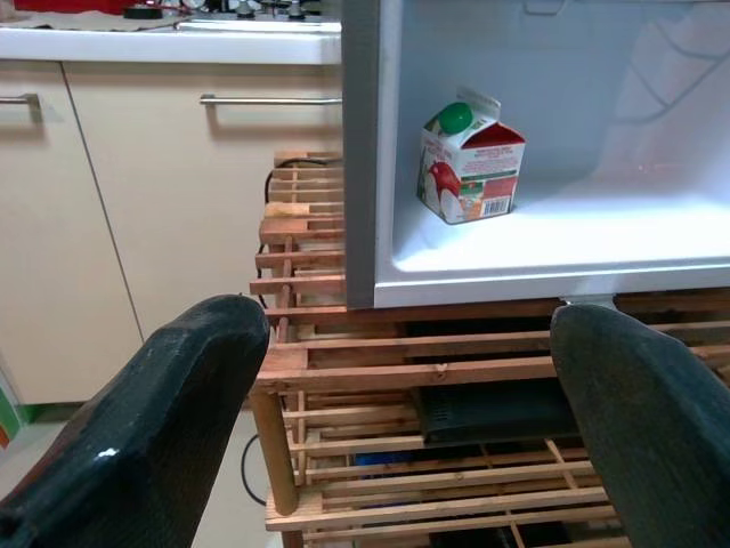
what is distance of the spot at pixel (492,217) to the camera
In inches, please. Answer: The range from the camera to the spot at pixel (492,217) is 17.3 in.
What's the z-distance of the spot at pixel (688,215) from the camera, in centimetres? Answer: Looking through the camera, the spot at pixel (688,215) is about 46.1 cm away.
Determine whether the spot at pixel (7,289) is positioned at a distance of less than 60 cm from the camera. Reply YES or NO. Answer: NO
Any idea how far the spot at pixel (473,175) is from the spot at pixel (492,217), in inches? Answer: The vector from the spot at pixel (473,175) to the spot at pixel (492,217) has a length of 2.2 in.
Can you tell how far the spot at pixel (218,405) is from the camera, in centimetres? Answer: The spot at pixel (218,405) lies at roughly 7.6 cm from the camera.
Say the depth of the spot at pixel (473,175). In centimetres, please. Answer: Relative to the camera, the spot at pixel (473,175) sits at a depth of 40.3 cm.
